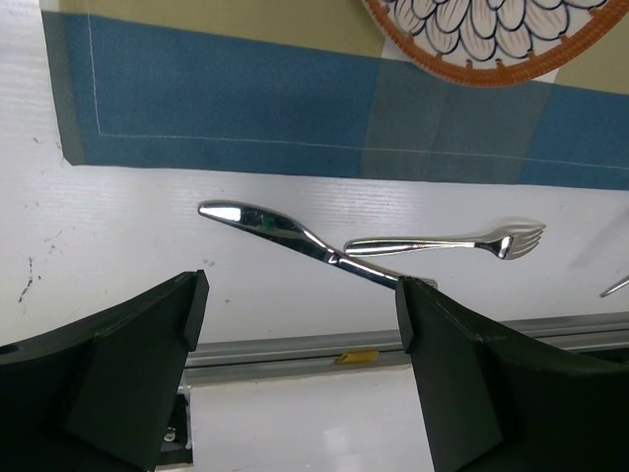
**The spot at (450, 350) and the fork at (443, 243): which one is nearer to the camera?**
Looks like the spot at (450, 350).

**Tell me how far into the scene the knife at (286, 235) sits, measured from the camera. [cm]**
About 29.3 cm from the camera.

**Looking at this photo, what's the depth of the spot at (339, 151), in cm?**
About 27.0 cm.

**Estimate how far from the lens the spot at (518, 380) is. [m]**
It's roughly 0.065 m from the lens.

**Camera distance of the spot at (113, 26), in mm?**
Roughly 204 mm.

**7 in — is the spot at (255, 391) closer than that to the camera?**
nope

